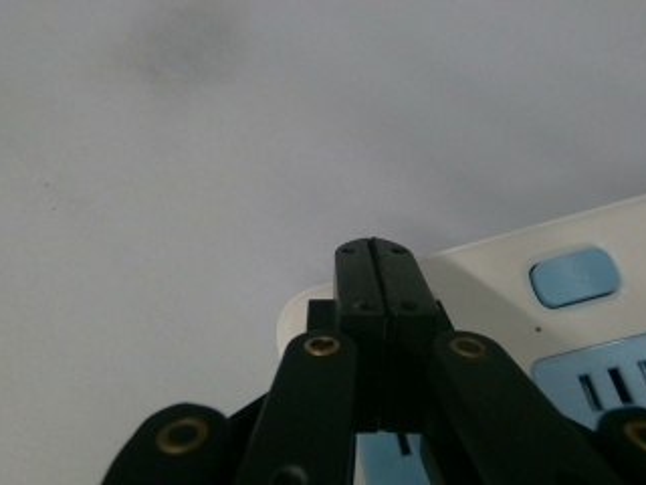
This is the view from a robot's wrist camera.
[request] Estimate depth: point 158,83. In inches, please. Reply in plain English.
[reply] 7.4 inches or so.
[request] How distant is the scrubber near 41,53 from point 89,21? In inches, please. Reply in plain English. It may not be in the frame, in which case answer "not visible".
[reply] not visible
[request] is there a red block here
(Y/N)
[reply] N
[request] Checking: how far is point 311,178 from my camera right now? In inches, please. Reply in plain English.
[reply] Depth: 6.2 inches.
